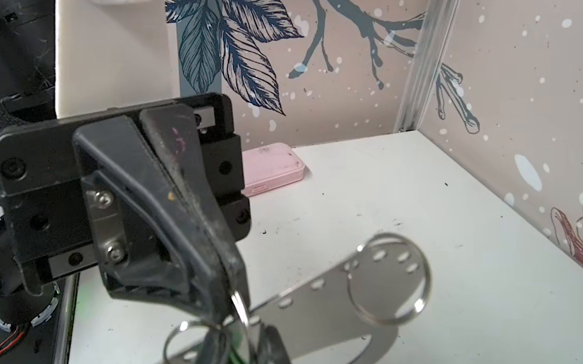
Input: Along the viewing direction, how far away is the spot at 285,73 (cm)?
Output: 73.4 centimetres.
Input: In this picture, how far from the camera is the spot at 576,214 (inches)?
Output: 25.1 inches.
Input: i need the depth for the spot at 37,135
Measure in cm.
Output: 11.7 centimetres.
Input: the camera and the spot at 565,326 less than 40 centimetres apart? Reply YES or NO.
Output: NO.
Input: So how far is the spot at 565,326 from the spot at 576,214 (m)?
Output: 0.196 metres.
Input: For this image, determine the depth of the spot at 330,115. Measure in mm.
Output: 839 millimetres.
